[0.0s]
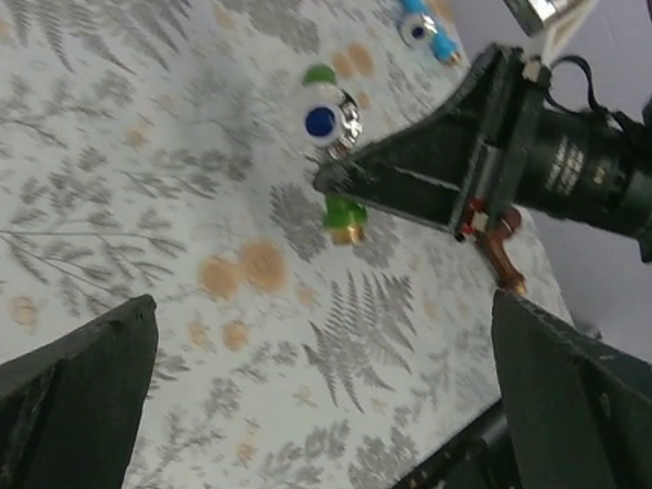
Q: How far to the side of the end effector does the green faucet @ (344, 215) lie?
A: right 0.011 metres
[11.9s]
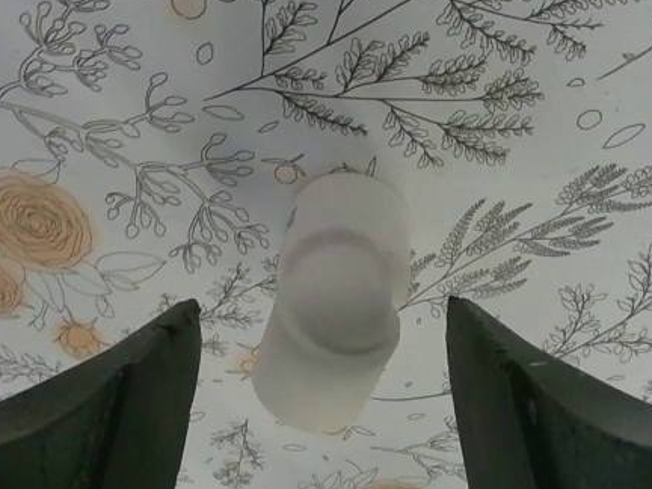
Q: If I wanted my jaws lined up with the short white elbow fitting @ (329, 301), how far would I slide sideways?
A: right 0.002 metres
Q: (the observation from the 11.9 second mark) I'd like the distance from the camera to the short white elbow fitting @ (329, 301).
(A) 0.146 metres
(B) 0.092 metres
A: A
